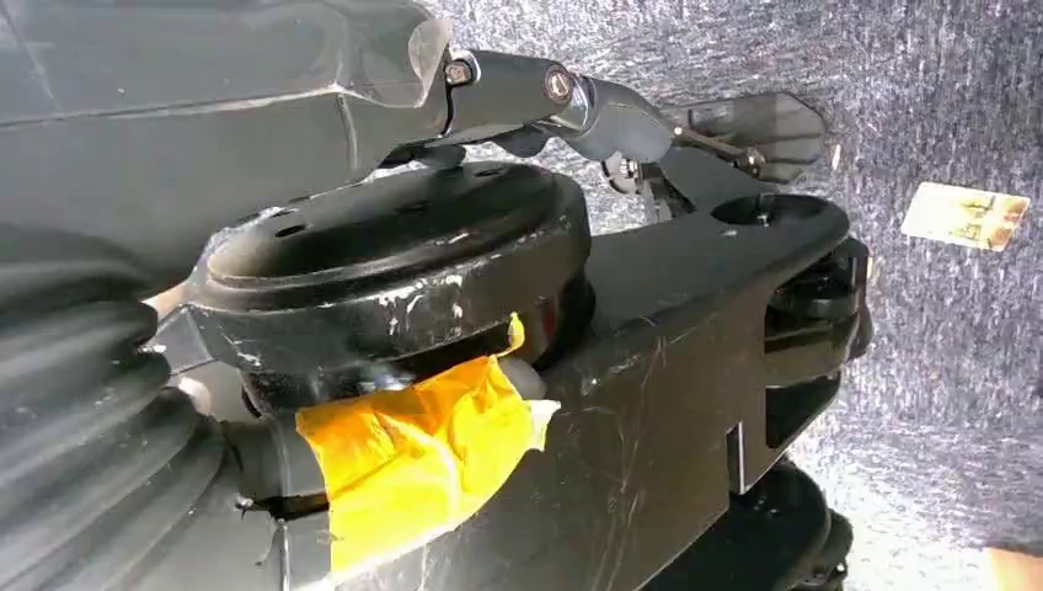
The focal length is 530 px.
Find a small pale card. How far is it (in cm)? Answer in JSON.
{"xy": [964, 216], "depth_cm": 54.8}
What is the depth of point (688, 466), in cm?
18.3
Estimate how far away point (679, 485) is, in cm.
18.4
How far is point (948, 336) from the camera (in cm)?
61.3
